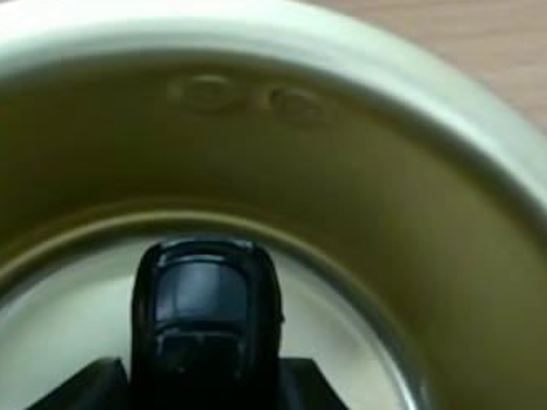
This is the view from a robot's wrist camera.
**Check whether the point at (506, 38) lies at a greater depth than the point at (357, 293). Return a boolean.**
True

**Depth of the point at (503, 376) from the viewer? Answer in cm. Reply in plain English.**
Depth: 12 cm.

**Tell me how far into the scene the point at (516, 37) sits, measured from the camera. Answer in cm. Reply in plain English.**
It's roughly 19 cm from the lens.

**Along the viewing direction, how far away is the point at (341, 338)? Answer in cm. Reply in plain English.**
Roughly 15 cm from the viewpoint.

